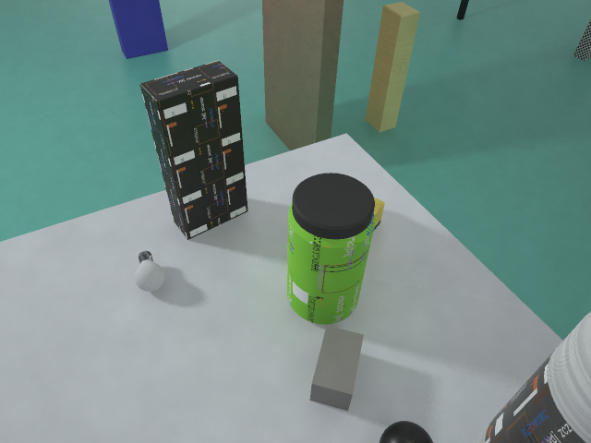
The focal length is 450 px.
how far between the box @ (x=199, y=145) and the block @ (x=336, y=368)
24.8 cm
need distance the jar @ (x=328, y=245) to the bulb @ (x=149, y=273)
19.9 cm
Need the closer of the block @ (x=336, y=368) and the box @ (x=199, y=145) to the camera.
The block
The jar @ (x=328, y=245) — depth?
36.0 cm
